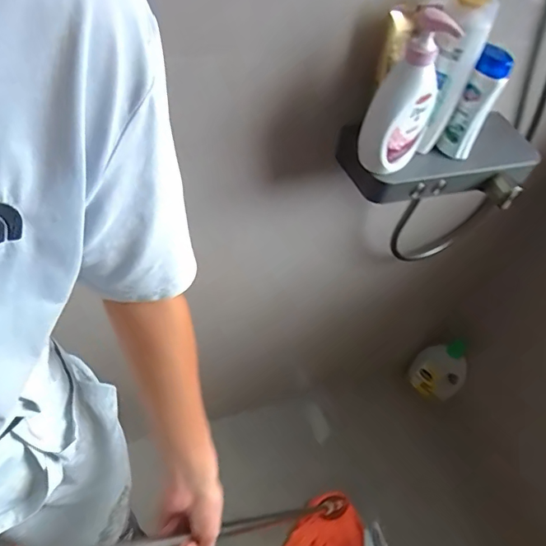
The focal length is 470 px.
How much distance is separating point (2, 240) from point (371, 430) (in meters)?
1.878

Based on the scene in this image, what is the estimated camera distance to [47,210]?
0.891 ft

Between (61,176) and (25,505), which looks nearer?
(61,176)

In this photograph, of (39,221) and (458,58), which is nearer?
(39,221)

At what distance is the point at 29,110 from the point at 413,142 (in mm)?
546

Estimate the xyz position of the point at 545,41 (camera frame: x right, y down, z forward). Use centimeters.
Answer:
(43.4, -36.8, 74.8)

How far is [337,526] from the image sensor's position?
1.294 metres

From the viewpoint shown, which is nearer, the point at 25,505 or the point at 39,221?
the point at 39,221

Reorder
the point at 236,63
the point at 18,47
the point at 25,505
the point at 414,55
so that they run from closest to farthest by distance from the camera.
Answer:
1. the point at 18,47
2. the point at 25,505
3. the point at 414,55
4. the point at 236,63

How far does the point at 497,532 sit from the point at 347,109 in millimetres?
1589

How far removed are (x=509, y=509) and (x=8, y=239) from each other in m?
1.832

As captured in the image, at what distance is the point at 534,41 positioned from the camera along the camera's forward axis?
0.772 metres

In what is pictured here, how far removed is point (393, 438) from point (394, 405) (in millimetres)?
139

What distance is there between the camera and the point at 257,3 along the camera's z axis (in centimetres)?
61.0

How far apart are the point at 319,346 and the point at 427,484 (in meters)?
0.697

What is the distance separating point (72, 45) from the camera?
22.4 centimetres

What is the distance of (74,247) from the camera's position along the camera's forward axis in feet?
1.022

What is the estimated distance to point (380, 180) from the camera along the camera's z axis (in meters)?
0.681

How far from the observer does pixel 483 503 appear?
1662 mm

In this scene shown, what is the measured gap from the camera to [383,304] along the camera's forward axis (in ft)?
6.508

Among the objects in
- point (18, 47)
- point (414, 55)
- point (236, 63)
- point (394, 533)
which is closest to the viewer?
point (18, 47)

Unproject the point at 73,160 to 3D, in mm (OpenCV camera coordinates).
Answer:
(-108, -61, 258)

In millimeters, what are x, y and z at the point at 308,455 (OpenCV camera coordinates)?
(186, 950, 2457)
